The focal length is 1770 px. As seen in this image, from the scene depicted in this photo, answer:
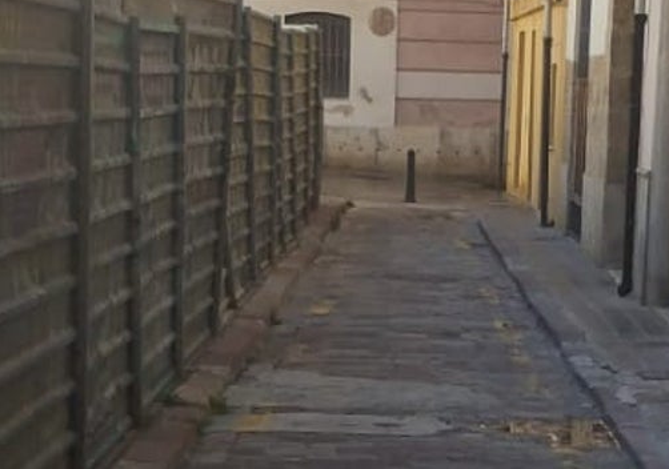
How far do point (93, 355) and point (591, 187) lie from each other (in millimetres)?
11714

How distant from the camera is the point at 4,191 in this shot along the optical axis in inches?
258

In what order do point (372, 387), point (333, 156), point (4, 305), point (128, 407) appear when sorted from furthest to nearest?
point (333, 156) > point (372, 387) > point (128, 407) > point (4, 305)

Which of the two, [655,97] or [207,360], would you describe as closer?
[207,360]

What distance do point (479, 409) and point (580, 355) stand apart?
2.00 meters

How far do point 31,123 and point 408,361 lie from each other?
6.22 m

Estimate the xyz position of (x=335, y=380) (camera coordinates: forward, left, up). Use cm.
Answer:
(1186, 0, -98)

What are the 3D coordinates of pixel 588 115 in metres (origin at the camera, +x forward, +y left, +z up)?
(20.08, -2.88, 1.35)

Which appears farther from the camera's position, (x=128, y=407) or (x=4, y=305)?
(x=128, y=407)

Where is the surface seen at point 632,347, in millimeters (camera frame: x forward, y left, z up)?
(13071, -2220, -836)

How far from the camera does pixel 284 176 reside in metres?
18.7

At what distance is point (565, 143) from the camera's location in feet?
74.6

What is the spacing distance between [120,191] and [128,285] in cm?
55

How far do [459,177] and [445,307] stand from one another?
19450 millimetres

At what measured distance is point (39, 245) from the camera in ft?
23.5

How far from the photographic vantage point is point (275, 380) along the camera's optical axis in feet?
38.7

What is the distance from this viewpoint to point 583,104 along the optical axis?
2131 cm

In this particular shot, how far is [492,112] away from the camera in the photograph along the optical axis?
35711mm

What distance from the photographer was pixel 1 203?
657 centimetres

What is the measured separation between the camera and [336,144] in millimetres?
35596

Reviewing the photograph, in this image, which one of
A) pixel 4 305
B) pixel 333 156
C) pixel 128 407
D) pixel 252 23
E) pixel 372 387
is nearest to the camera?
pixel 4 305

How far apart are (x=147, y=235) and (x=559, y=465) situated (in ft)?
8.34

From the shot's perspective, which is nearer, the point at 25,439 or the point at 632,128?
the point at 25,439
